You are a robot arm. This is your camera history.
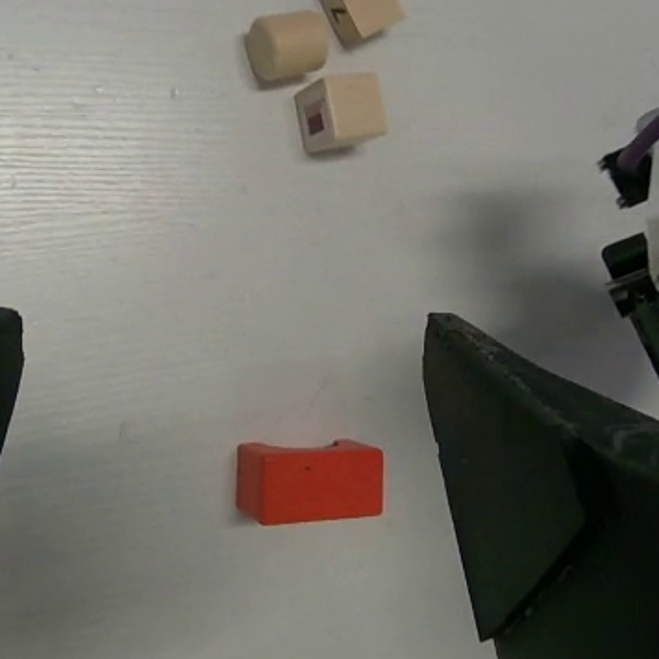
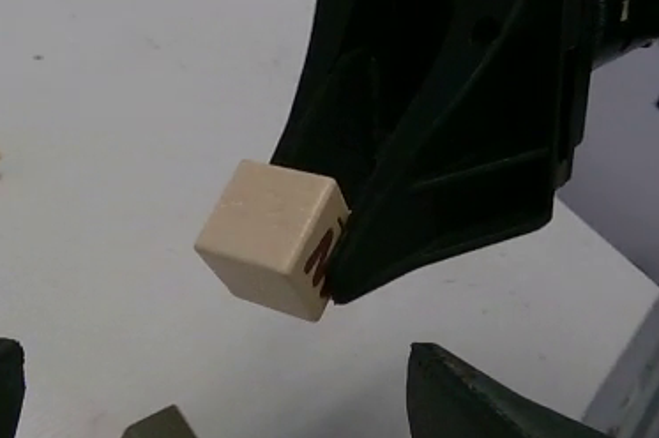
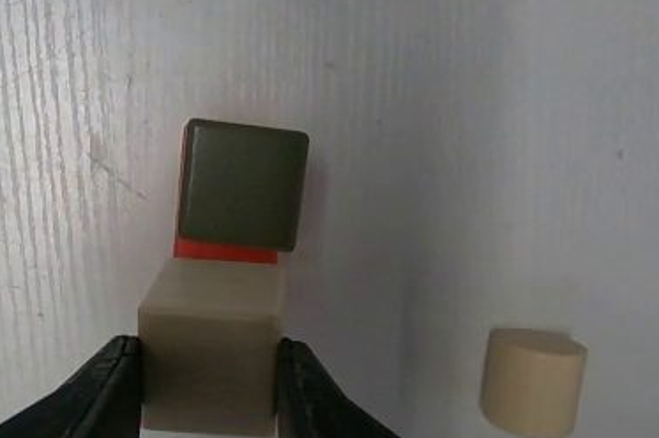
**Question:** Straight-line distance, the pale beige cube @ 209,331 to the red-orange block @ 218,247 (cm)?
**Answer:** ~3.5 centimeters

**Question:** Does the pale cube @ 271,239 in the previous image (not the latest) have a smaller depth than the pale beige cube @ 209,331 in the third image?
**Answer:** no

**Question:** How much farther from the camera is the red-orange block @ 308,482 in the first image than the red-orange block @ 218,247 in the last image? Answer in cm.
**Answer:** 14.2 centimeters

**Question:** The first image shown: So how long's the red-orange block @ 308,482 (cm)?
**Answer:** ~6.6 centimeters

